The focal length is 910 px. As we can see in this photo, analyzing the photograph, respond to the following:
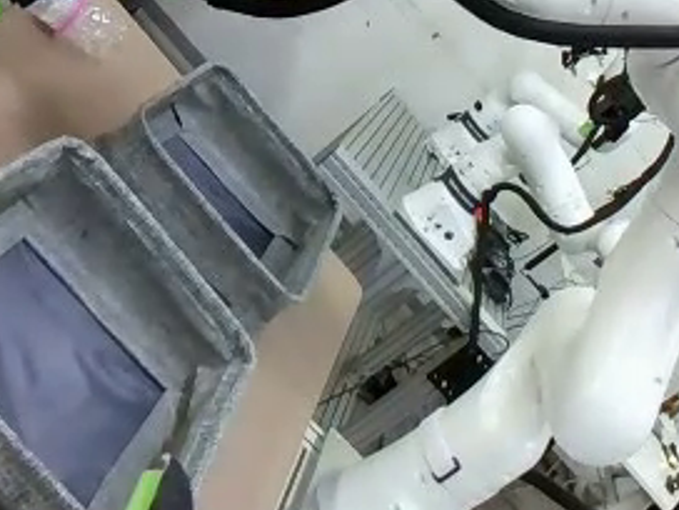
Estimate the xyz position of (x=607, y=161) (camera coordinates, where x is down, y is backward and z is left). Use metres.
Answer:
(-0.235, -2.199, -0.672)

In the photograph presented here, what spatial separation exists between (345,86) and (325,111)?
139mm

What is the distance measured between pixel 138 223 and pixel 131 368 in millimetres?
108

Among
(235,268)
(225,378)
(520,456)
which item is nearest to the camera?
(225,378)

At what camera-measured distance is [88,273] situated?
678 mm

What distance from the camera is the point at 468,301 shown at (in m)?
2.05

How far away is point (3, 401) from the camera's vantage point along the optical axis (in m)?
0.54

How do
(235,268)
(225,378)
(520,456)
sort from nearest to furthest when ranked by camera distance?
1. (225,378)
2. (235,268)
3. (520,456)

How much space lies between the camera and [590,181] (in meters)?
2.19

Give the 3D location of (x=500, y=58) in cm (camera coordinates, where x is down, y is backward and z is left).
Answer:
(-78.9, -354.9, -64.3)

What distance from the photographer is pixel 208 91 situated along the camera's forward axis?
3.253 ft

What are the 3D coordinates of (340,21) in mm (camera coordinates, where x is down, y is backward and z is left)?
(-962, -3659, 0)

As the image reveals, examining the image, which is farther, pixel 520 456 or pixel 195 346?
pixel 520 456

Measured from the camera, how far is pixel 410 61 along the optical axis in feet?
11.97

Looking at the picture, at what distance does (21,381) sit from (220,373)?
0.16 metres

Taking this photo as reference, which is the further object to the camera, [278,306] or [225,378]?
[278,306]

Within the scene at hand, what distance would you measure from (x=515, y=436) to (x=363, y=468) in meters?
0.19

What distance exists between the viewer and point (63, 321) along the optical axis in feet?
2.08

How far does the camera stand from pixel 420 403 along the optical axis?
2175 mm

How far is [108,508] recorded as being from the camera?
549 mm

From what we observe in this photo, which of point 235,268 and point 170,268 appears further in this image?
point 235,268

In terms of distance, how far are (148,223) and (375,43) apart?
311.6 centimetres

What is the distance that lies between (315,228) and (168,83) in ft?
0.84
